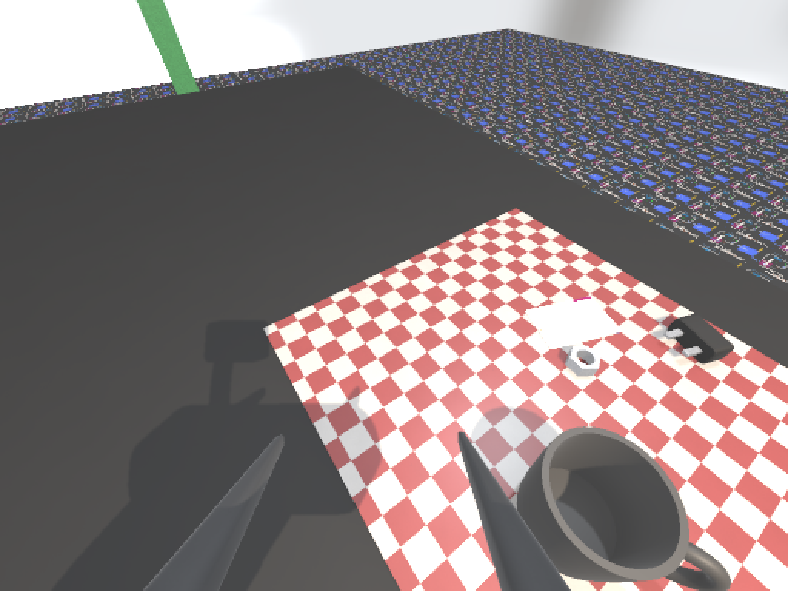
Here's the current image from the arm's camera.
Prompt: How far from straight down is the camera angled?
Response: about 43 degrees

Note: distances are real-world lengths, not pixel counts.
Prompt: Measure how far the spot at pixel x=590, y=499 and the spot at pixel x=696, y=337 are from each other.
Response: about 202 mm

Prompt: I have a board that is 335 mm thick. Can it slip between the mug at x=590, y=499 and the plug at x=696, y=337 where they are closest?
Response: no

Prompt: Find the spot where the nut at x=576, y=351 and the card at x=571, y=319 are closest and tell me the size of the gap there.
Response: about 8 mm

